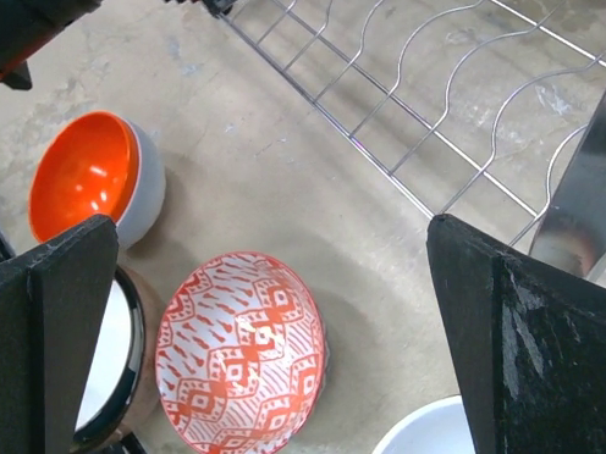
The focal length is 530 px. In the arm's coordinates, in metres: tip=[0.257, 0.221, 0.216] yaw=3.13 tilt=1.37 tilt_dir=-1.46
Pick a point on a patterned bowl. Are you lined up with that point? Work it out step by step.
Patterned bowl: at (240, 344)
Where the gripper would land if it went straight down: (449, 323)
Gap right in the picture: about -0.136 m
Gap up in the picture: about -0.006 m
Picture right, in the arm's axes = (cos(yaw), sin(yaw)) = (cos(3.13), sin(3.13)) = (-1.000, 0.012)
Picture up, in the arm's axes = (-sin(yaw), cos(yaw)) = (-0.012, -1.000)
Move = gap right * picture right + gap up * picture up = -0.136 * (-1.000, 0.012) + (-0.006) * (-0.012, -1.000) = (0.136, 0.004) m
New position = tip + move = (0.257, 0.221) + (0.136, 0.004) = (0.393, 0.225) m
Length of the move = sqrt(0.136^2 + 0.004^2) = 0.136 m
Lined up (within 0.02 m)? 0.136 >= 0.02, so no
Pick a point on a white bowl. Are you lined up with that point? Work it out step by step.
White bowl: at (143, 209)
Where the gripper would land if it went straight down: (449, 323)
Gap right in the picture: about -0.198 m
Gap up in the picture: about 0.090 m
Picture right, in the arm's axes = (cos(yaw), sin(yaw)) = (cos(3.13), sin(3.13)) = (-1.000, 0.012)
Picture up, in the arm's axes = (-sin(yaw), cos(yaw)) = (-0.012, -1.000)
Move = gap right * picture right + gap up * picture up = -0.198 * (-1.000, 0.012) + 0.090 * (-0.012, -1.000) = (0.197, -0.092) m
New position = tip + move = (0.257, 0.221) + (0.197, -0.092) = (0.454, 0.129) m
Length of the move = sqrt(0.197^2 + (-0.092)^2) = 0.217 m
Lined up (within 0.02 m)? 0.217 >= 0.02, so no
